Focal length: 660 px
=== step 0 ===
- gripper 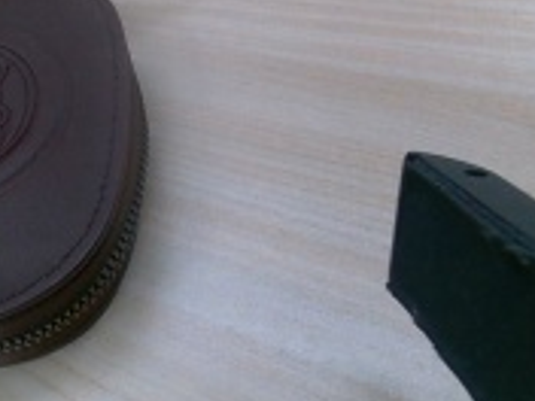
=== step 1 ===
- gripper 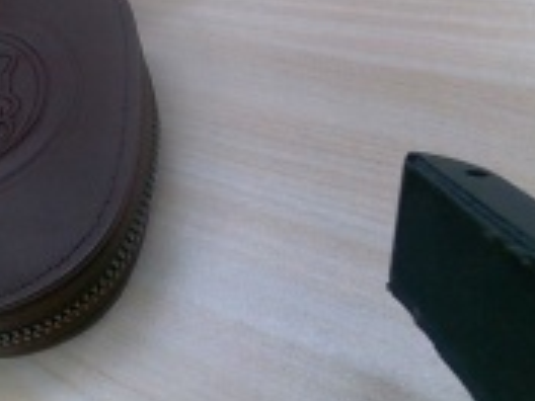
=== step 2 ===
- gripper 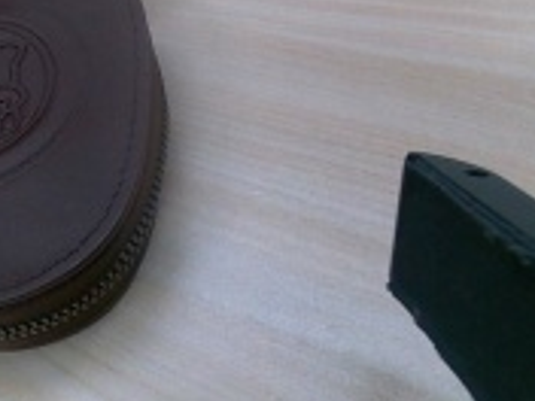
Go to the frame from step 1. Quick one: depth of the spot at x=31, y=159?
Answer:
14.7 cm
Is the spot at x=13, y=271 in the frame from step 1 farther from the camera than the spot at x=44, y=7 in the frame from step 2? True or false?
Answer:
false
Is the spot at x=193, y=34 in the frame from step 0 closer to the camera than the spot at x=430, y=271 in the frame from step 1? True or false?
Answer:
false
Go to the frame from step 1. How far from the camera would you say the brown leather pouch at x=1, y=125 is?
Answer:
15.2 cm
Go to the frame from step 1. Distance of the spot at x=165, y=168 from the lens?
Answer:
17.6 cm
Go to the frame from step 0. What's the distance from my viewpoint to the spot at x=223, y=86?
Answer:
19.0 cm
